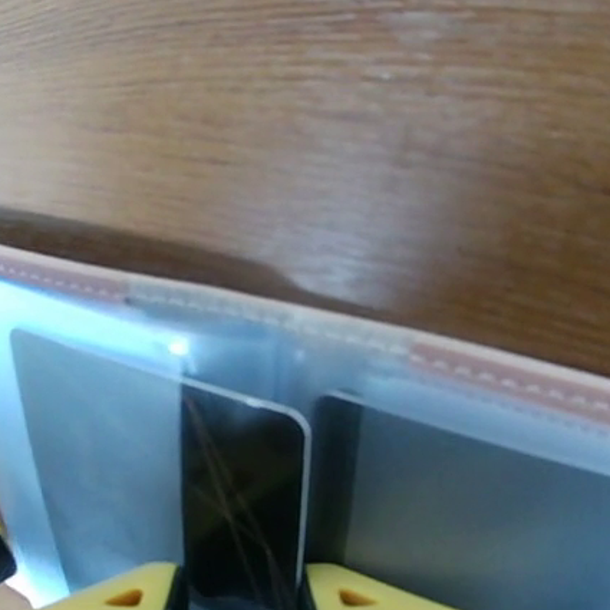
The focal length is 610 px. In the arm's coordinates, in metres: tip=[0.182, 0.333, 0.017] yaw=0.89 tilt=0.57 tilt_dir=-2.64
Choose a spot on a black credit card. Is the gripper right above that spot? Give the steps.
Black credit card: at (243, 482)
Spot straight below the gripper: (272, 571)
Error right in the picture ≈ 0.000 m
Error up in the picture ≈ 0.023 m
Picture right, in the arm's axes = (cos(yaw), sin(yaw)) = (cos(0.89), sin(0.89)) = (0.629, 0.777)
Picture up, in the arm's axes = (-sin(yaw), cos(yaw)) = (-0.777, 0.629)
Move = error right * picture right + error up * picture up = 0.000 * (0.629, 0.777) + 0.023 * (-0.777, 0.629) = (-0.018, 0.014) m
Goal = tip + move = (0.182, 0.333) + (-0.018, 0.014) = (0.164, 0.347) m
Distance to move = sqrt((-0.018)^2 + 0.014^2) = 0.023 m
Lined up (within 0.02 m)? 0.023 >= 0.02, so no
